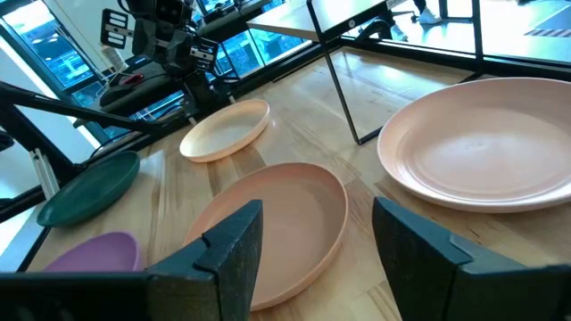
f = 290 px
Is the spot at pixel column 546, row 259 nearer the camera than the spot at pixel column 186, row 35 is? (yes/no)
Yes.
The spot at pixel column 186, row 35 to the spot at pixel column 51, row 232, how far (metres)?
0.43
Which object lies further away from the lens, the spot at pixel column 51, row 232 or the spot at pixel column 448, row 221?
spot at pixel column 51, row 232
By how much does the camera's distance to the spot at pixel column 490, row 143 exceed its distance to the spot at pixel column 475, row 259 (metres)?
0.23
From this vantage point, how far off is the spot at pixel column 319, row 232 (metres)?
0.29
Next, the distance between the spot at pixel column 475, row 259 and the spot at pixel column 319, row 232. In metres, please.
0.23
